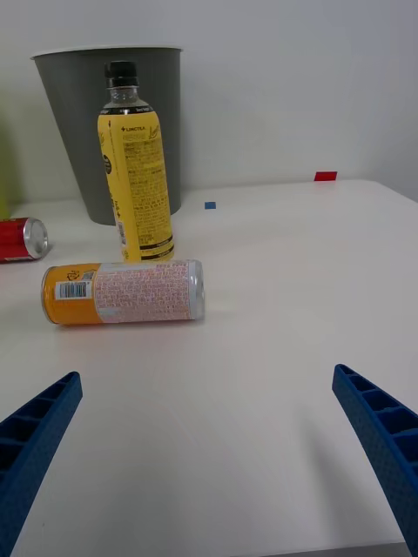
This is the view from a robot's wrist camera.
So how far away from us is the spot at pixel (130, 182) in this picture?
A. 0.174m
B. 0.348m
B
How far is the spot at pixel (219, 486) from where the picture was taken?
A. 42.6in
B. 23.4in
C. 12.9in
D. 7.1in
D
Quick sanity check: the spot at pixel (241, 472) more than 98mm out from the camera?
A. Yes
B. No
A
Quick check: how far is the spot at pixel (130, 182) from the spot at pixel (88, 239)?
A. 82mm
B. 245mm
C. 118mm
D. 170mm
D
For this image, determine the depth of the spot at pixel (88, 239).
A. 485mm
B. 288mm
A
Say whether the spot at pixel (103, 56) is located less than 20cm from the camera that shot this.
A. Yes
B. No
B
